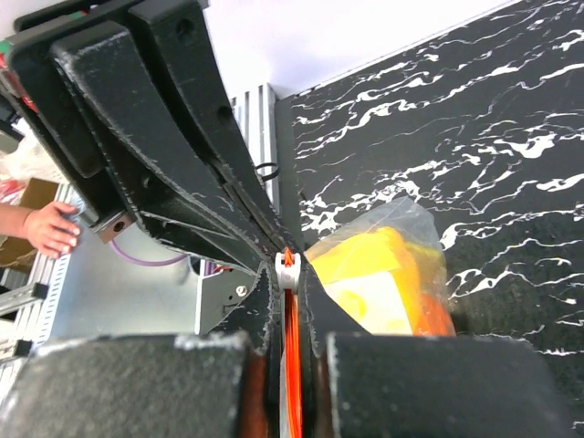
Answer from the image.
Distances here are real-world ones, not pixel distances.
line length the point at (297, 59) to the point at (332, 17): 92 millimetres.
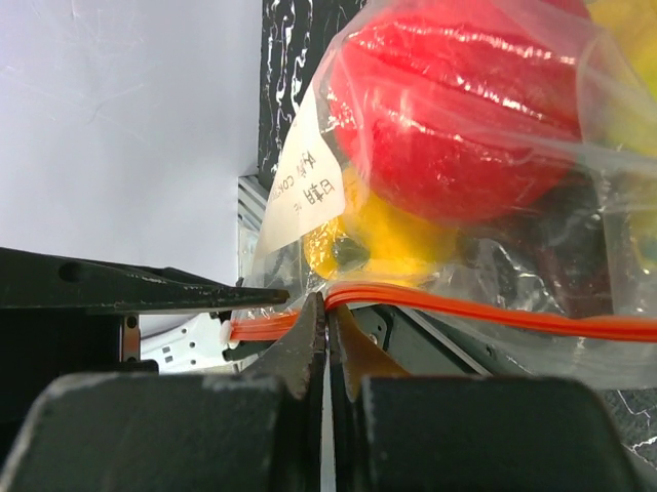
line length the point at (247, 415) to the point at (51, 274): 142 millimetres.
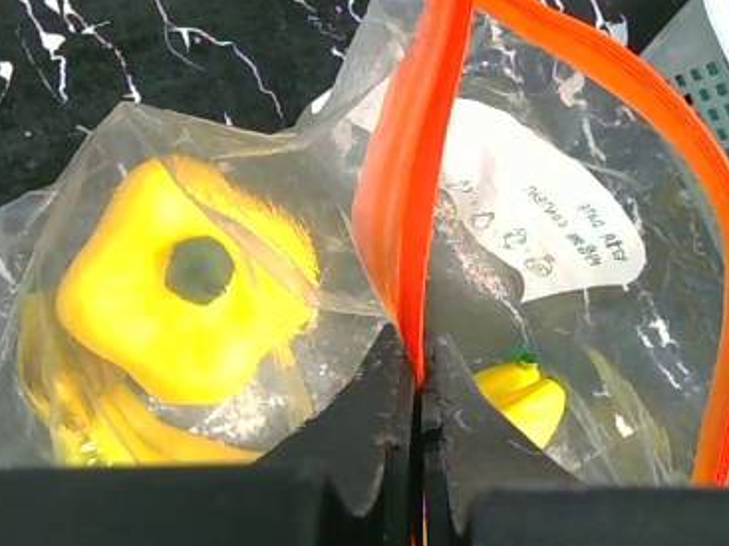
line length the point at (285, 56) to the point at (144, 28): 60 millimetres.
